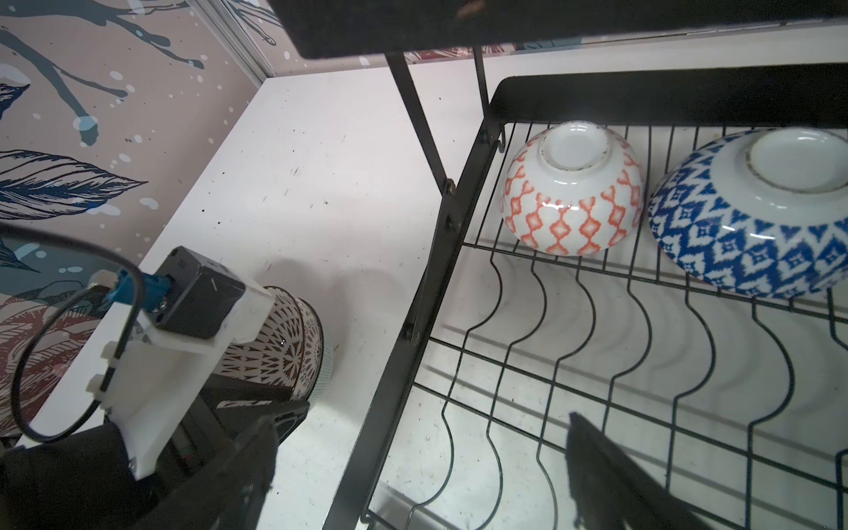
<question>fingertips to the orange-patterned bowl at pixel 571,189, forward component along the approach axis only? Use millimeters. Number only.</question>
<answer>158</answer>
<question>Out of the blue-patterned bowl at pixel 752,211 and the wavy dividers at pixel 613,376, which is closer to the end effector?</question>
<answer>wavy dividers</answer>
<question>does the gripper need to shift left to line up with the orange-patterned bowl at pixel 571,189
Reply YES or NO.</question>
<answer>NO</answer>
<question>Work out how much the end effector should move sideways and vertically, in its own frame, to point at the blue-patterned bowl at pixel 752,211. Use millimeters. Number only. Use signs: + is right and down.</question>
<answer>(198, -33)</answer>
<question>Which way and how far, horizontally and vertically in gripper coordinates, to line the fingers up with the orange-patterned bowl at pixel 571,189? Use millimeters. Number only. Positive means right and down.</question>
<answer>(109, -34)</answer>
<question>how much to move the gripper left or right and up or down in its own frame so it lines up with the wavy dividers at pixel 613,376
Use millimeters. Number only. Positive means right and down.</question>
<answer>(133, 72)</answer>
